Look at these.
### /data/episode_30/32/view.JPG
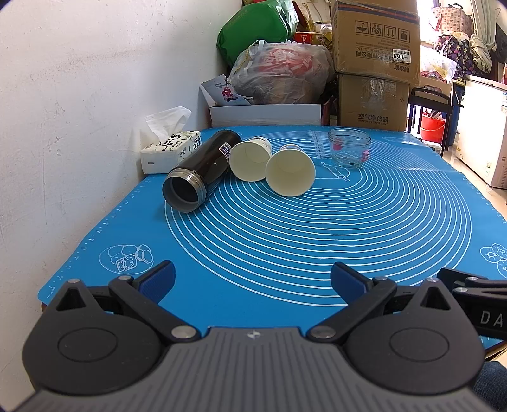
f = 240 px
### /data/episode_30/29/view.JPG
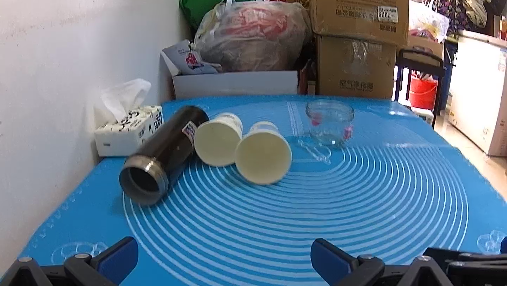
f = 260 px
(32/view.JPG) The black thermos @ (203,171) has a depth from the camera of 31.1 centimeters.
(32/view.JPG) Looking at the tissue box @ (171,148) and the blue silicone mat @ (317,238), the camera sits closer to the blue silicone mat.
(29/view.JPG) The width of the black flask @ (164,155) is 5.8 centimeters.
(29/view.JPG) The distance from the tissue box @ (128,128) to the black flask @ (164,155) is 14.7 centimeters.
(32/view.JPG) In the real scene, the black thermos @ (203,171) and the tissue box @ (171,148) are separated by 15.2 centimeters, point to point.
